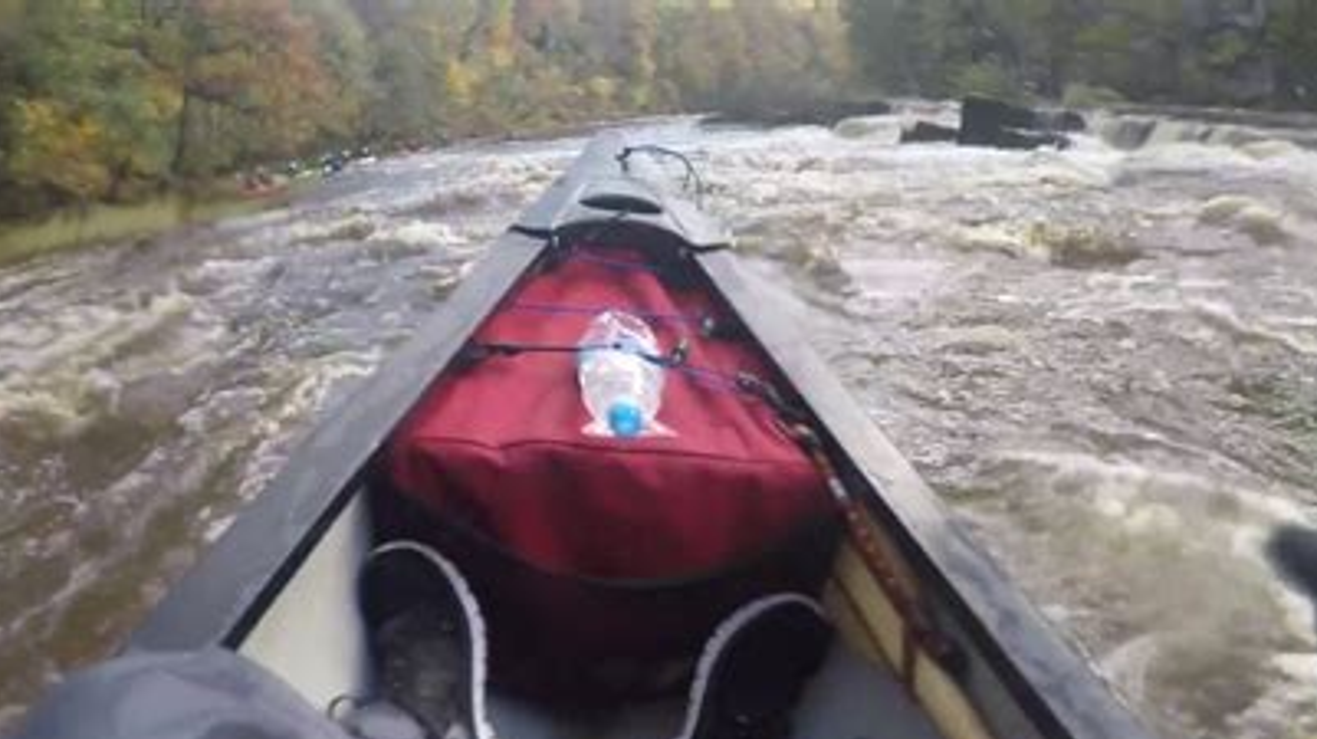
[request] Need depth of the black shoe at pixel (441, 684) from the camera.
A. 144 centimetres B. 305 centimetres C. 68 centimetres
[reply] A. 144 centimetres
[request] The shoe sole at pixel (477, 697) and the plastic water bottle at pixel (619, 376): which is further from the camera?
A. the plastic water bottle B. the shoe sole
[reply] A. the plastic water bottle
